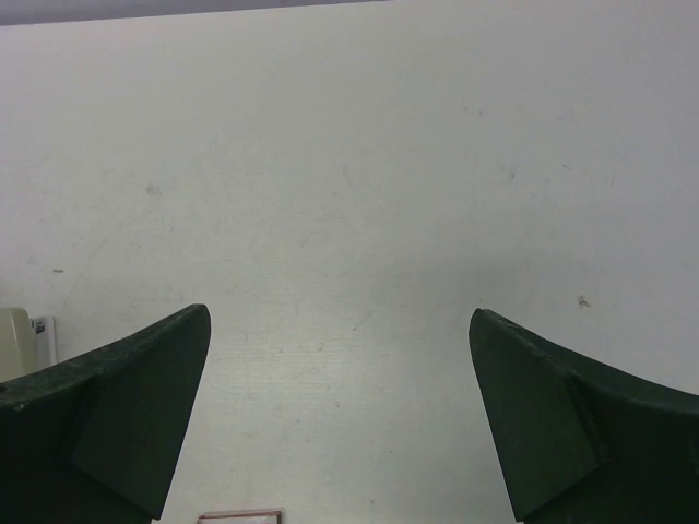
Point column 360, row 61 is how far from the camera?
roughly 50.0 centimeters
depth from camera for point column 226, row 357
roughly 40.1 centimeters
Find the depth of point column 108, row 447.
roughly 8.5 centimeters
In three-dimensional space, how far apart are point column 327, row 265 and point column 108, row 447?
roughly 33.8 centimeters
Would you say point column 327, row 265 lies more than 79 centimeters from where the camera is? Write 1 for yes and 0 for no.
0
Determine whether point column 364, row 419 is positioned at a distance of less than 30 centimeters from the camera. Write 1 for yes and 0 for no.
0
